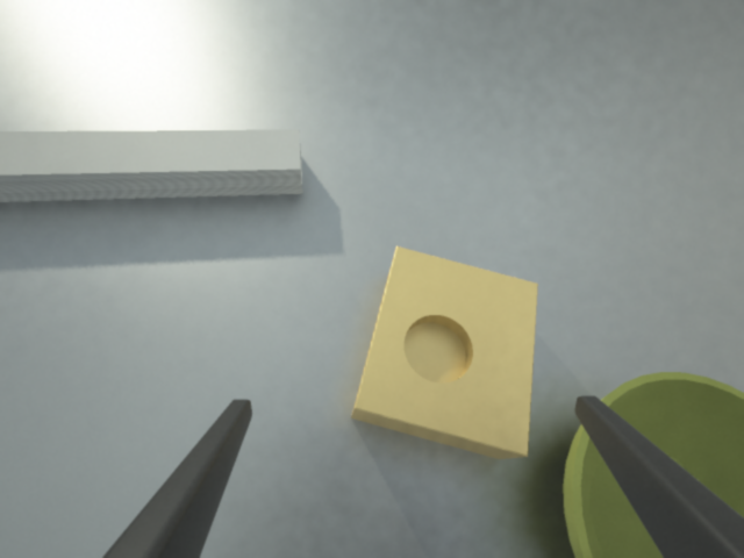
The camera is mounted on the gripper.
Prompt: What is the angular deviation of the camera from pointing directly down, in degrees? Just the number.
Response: 27

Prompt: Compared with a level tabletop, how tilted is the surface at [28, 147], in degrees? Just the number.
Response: 0

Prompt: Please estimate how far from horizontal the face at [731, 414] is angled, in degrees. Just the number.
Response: 68

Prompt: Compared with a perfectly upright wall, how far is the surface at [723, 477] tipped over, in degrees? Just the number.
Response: 50

